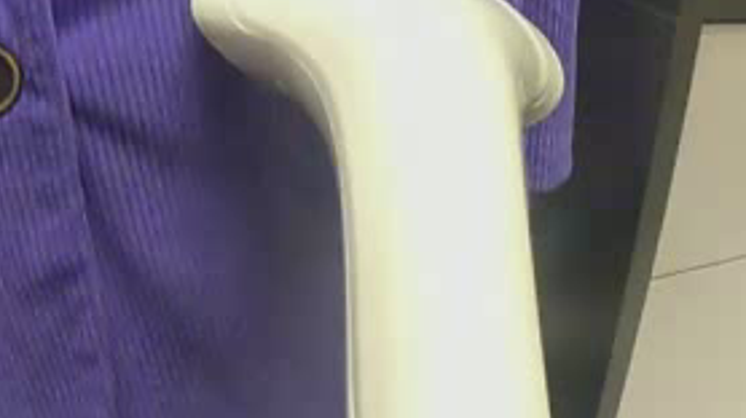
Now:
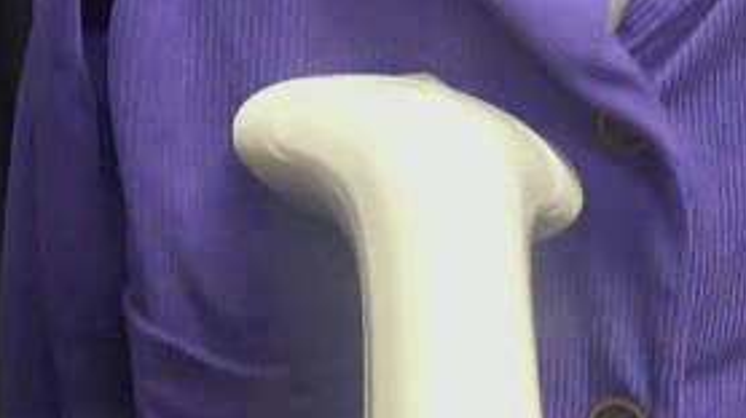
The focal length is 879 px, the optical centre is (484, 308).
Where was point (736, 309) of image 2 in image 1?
out of view
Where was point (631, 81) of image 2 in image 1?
out of view
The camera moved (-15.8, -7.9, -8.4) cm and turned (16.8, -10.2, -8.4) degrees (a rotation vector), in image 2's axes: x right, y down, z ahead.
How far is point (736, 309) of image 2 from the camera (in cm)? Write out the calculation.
Match in image 1: out of view, so can't triangulate
Depth by eye ~ 37.0 cm
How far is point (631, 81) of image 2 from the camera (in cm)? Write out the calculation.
Match in image 1: out of view, so can't triangulate
Depth by eye ~ 32.0 cm
